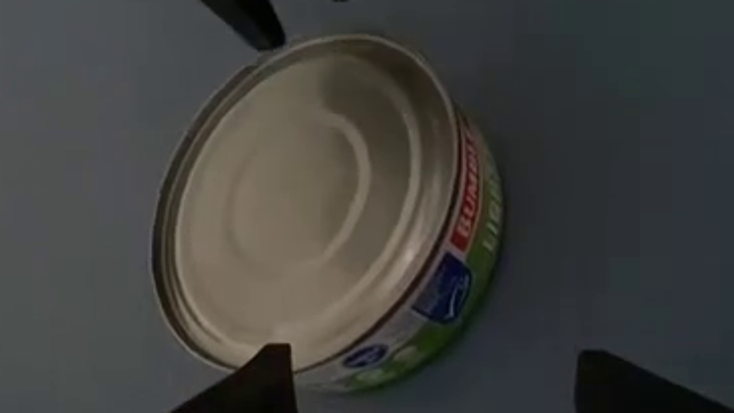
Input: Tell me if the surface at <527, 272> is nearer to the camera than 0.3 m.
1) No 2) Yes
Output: 2) Yes
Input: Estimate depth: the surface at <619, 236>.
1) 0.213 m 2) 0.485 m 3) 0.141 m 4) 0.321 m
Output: 3) 0.141 m
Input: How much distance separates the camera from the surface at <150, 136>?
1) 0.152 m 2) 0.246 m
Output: 2) 0.246 m
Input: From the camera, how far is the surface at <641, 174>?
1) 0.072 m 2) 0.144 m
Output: 2) 0.144 m
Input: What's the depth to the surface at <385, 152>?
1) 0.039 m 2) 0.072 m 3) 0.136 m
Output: 3) 0.136 m
